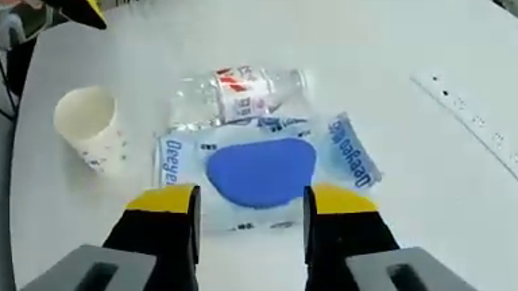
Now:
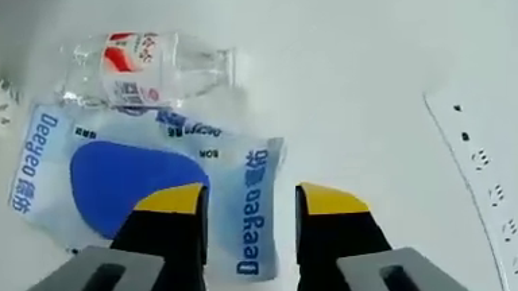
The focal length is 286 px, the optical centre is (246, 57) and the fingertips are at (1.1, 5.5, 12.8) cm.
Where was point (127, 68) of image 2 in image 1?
[242, 88]
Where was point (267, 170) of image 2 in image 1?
[347, 130]
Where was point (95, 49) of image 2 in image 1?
[207, 82]
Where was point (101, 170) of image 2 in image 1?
[238, 165]
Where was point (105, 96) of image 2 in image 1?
[221, 115]
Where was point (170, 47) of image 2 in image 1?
[261, 72]
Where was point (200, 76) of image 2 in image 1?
[290, 87]
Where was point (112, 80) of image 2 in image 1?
[232, 99]
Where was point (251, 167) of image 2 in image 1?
[333, 133]
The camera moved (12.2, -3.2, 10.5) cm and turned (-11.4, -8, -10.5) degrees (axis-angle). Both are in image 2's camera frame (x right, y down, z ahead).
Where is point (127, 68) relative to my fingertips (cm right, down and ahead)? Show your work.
Same point in image 1: (242, 88)
Lens distortion: small
Without the rotation = (242, 88) rotated by (11.4, 8, 10.5) degrees = (282, 34)
Disparity in x = 282 − 127 = 155 px
Pixels from centre = 282 − 246 = 36 px
Depth = (focal length × move right − pixels from centre × move ahead) / disparity = (286 × 12.2 − 36 × 10.5) / 155 = (3489.2 − 378) / 155 = 3111.2 / 155 = 20.1 cm
Right of the camera ≈ -8.9 cm
Down from the camera ≈ 0.8 cm
Offset = (right, down, depth) − fingertips = (-8.9, 0.8, 20.1) − (1.1, 5.5, 12.8) = (-10.0, -4.7, 7.3) cm
Between the fingers? no
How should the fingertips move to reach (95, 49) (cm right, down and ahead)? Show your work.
Same point in image 1: (207, 82)
Lens distortion: too large to triangulate
Depth by eye ≈ 19.9 cm
Right of the camera ≈ -11.7 cm
Down from the camera ≈ -0.6 cm
Offset = (right, down, depth) − fingertips = (-11.7, -0.6, 19.9) − (1.1, 5.5, 12.8) = (-12.8, -6.1, 7.1) cm
Between the fingers? no
